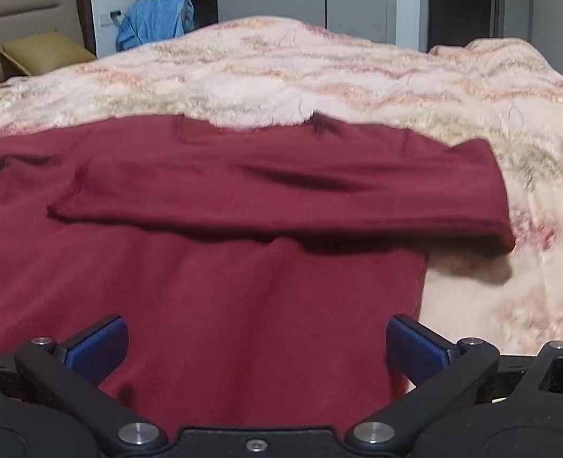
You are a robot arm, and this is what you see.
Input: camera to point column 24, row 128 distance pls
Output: 52.9 cm from the camera.
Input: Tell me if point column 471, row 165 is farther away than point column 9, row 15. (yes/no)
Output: no
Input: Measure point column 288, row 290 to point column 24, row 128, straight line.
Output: Looks like 55.4 cm.
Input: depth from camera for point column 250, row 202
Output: It's roughly 29.3 cm from the lens.
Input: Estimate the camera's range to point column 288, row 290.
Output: Around 21.0 cm.
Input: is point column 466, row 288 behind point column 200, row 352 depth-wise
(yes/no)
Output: yes
